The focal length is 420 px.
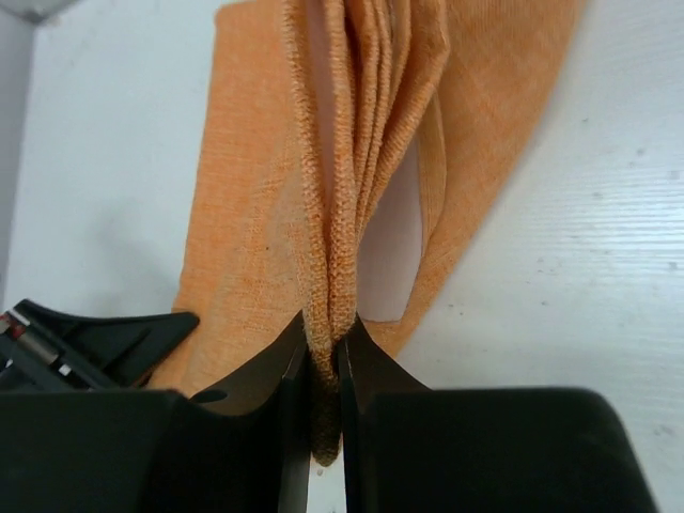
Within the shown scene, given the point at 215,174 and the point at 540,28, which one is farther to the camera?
the point at 215,174

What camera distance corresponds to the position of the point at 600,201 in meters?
0.218

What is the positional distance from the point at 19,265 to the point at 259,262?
45.7 centimetres

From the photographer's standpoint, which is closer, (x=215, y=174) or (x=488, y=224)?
(x=488, y=224)

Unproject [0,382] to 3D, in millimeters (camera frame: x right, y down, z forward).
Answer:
(-230, 82, 280)

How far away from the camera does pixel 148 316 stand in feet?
1.104

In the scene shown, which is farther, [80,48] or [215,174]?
[80,48]

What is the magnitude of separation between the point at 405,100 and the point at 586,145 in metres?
0.125

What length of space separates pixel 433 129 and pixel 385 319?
117 millimetres

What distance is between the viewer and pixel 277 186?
1.010 feet

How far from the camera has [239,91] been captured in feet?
1.133

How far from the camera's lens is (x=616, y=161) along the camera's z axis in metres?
0.216

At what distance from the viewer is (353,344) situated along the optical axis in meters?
0.103

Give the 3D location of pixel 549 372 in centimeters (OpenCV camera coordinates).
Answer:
(10.9, 6.0, 22.2)

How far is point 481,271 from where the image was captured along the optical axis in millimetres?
246

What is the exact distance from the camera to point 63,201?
519mm

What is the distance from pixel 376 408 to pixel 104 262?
1.625 feet

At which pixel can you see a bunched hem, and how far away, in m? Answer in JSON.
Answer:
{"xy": [342, 213], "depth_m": 0.118}
